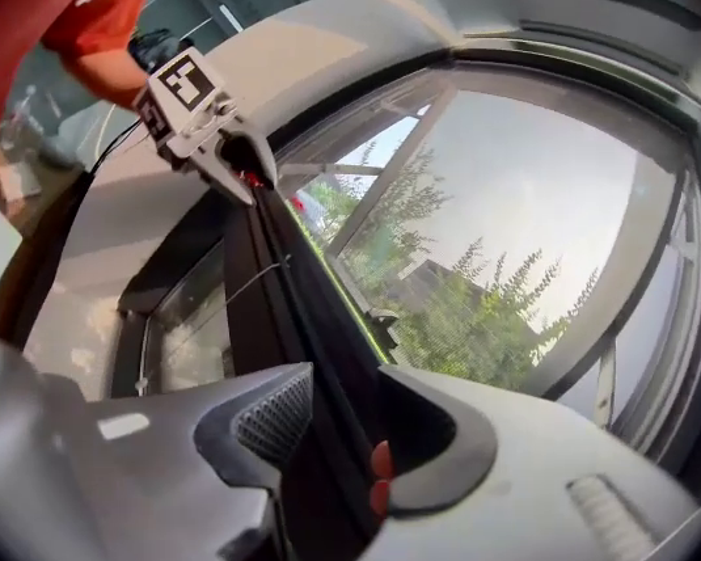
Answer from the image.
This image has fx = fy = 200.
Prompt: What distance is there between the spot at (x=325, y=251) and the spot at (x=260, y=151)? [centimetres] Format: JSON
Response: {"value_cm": 49.5}

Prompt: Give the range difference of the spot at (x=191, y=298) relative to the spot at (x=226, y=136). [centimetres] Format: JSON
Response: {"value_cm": 37.4}

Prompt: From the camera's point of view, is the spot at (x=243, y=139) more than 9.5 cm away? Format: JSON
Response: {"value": true}

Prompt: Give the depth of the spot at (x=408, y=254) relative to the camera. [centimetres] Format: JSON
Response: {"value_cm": 53.1}

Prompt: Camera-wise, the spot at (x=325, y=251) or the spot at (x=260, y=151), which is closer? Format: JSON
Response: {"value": "spot at (x=260, y=151)"}

